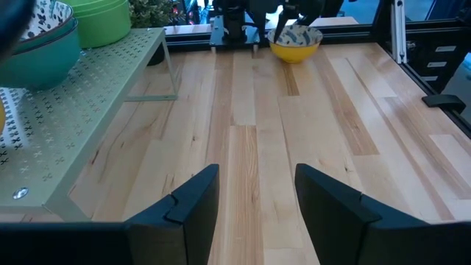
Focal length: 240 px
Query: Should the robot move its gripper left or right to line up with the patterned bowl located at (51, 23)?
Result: left
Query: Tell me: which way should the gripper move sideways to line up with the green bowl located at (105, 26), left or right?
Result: left
